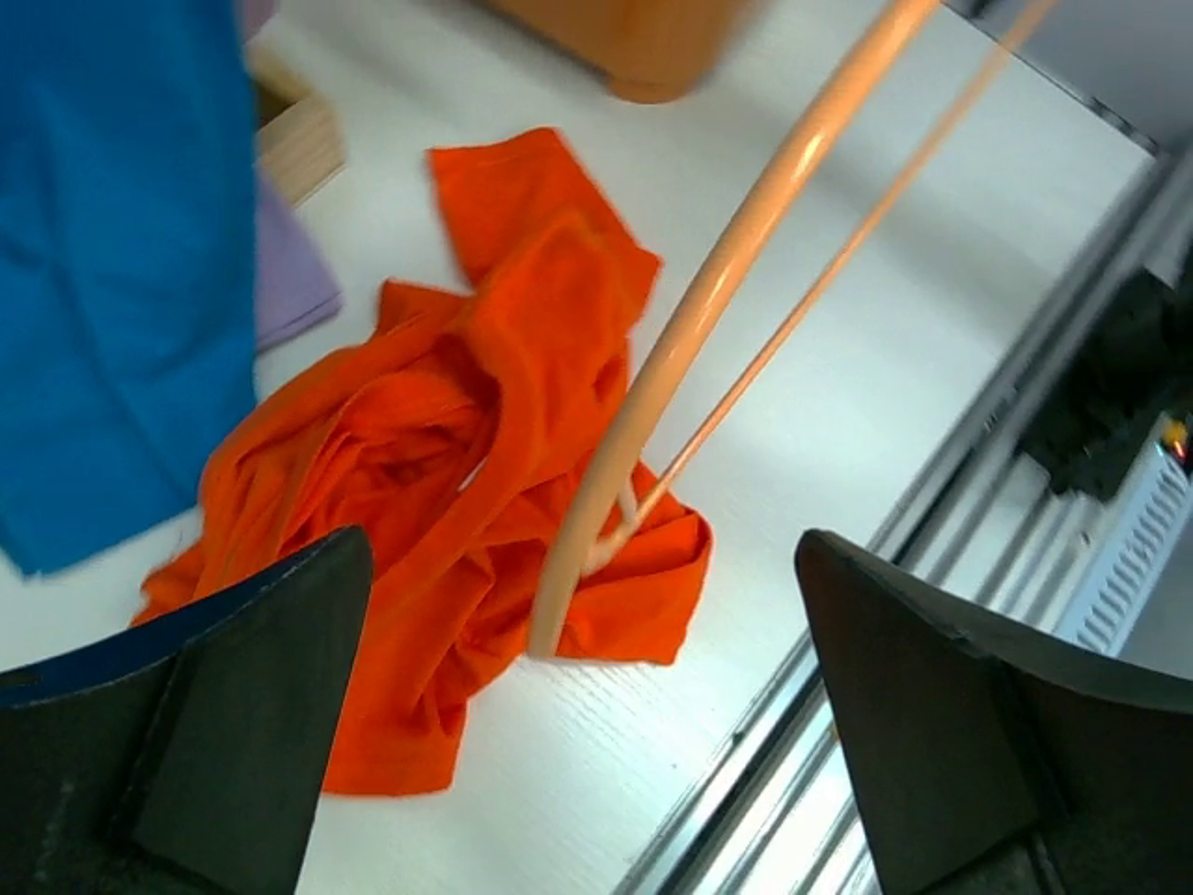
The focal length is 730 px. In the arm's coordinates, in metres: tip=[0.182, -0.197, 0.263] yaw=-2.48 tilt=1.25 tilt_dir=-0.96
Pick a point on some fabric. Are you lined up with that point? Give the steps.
Fabric: at (444, 437)
Going straight down, the gripper lands at: (523, 670)
Gap right in the picture ~ -0.045 m
Gap up in the picture ~ 0.096 m
Picture right, in the arm's axes = (cos(yaw), sin(yaw)) = (cos(-2.48), sin(-2.48)) = (-0.789, -0.614)
Picture up, in the arm's axes = (-sin(yaw), cos(yaw)) = (0.614, -0.789)
Move = gap right * picture right + gap up * picture up = -0.045 * (-0.789, -0.614) + 0.096 * (0.614, -0.789) = (0.094, -0.048) m
Target = tip + move = (0.182, -0.197) + (0.094, -0.048) = (0.276, -0.245) m
Distance to move = sqrt(0.094**2 + (-0.048)**2) = 0.106 m
Lined up (within 0.02 m)? 0.106 >= 0.02, so no
